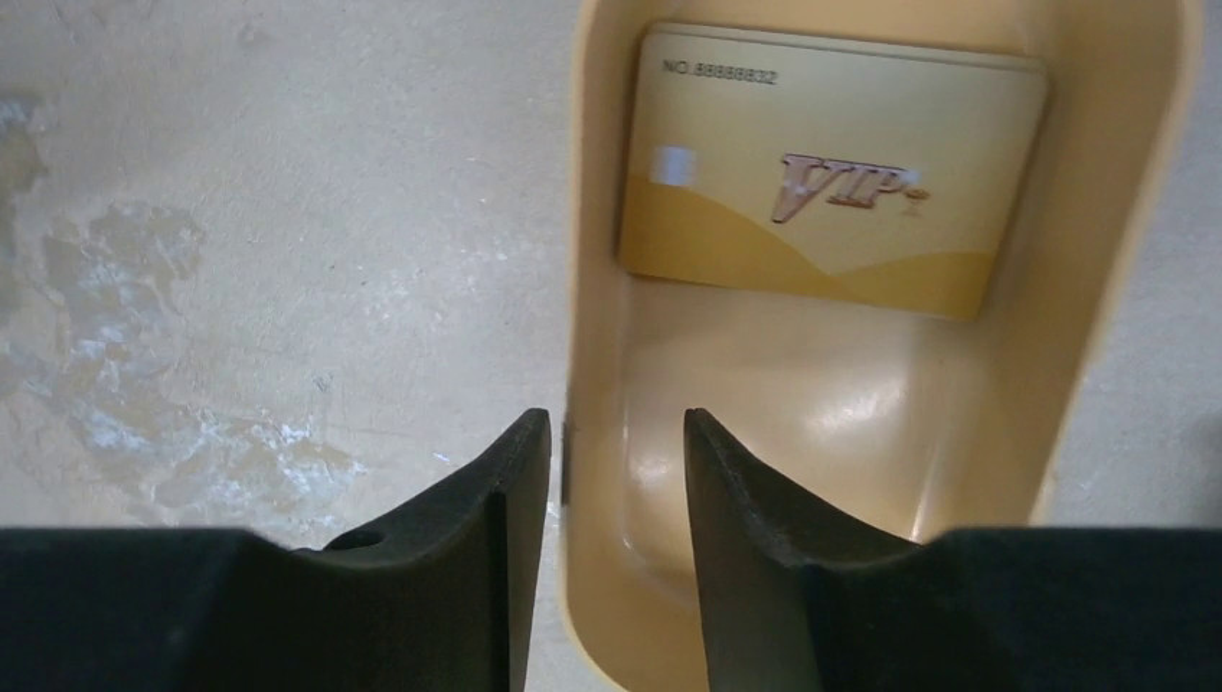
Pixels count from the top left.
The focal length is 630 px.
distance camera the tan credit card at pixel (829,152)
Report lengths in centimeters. 13.9
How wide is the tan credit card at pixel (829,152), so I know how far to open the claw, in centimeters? 5.5
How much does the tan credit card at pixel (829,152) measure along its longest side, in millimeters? 86
